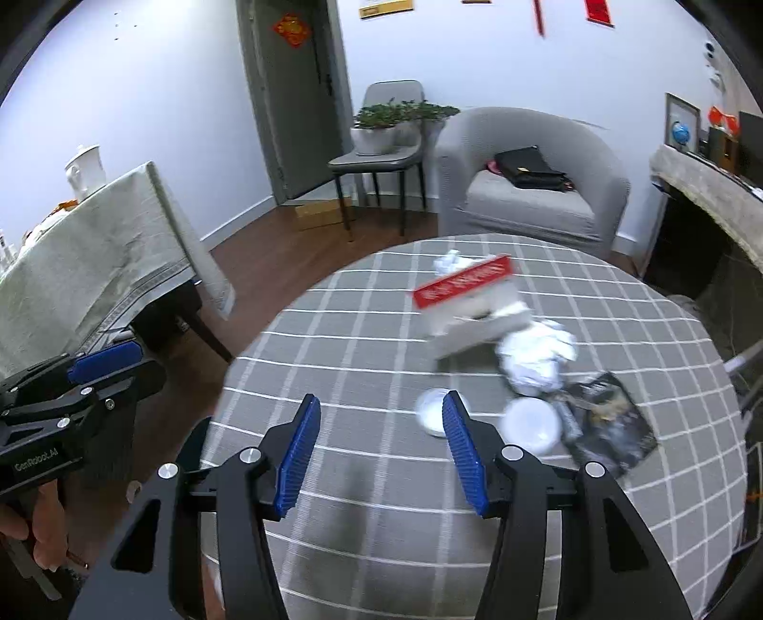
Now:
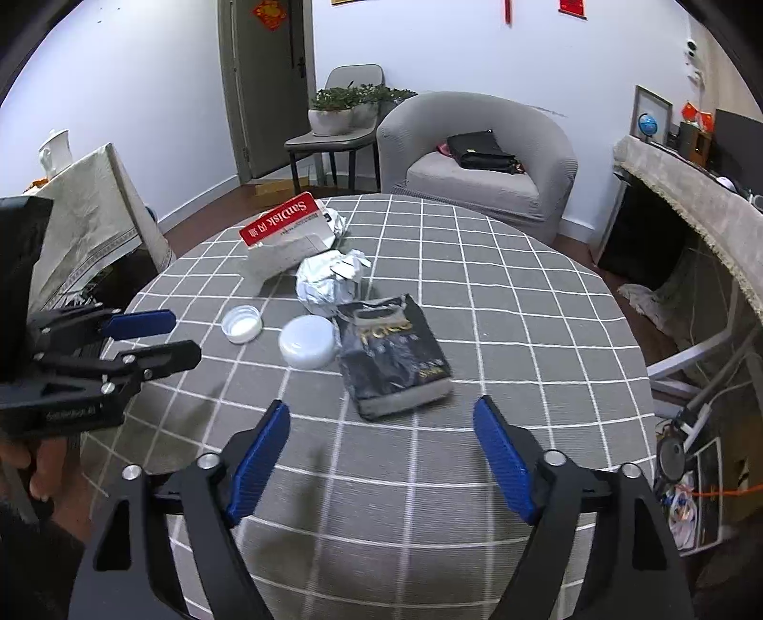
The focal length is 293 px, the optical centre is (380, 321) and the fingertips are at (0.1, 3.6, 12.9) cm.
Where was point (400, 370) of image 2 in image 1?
[630, 448]
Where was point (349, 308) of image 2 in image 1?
[577, 392]
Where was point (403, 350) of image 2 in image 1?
[629, 429]
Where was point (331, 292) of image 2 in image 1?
[554, 374]
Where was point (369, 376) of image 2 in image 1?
[612, 458]
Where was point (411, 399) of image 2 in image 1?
[640, 470]
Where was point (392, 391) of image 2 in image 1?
[629, 467]
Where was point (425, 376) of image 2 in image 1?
[645, 449]
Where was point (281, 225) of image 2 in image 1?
[468, 288]
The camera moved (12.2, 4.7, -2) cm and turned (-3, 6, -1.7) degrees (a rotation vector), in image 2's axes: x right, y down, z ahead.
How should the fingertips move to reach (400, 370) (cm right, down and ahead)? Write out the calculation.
In image 1: (630, 448)
Lens distortion: too large to triangulate
Depth by eye ≈ 14.9 cm
Right of the camera = (x − centre x) × depth ÷ focal length = (400 − 380) × 14.9 ÷ 293 = 1.0 cm
Down from the camera = (y − centre y) × depth ÷ focal length = (370 − 321) × 14.9 ÷ 293 = 2.5 cm
Offset = (right, down, depth) − fingertips = (1.0, 2.5, 14.9) − (0.1, 3.6, 12.9) = (0.9, -1.1, 2.0) cm
Would closing now pinch that exact spot? no
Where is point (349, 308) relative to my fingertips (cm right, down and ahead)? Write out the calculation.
In image 1: (577, 392)
Lens distortion: too large to triangulate
Depth by eye ≈ 18.3 cm
Right of the camera = (x − centre x) × depth ÷ focal length = (349 − 380) × 18.3 ÷ 293 = -1.9 cm
Down from the camera = (y − centre y) × depth ÷ focal length = (308 − 321) × 18.3 ÷ 293 = -0.8 cm
Offset = (right, down, depth) − fingertips = (-1.9, -0.8, 18.3) − (0.1, 3.6, 12.9) = (-2.0, -4.4, 5.4) cm
Would closing now pinch that exact spot? no
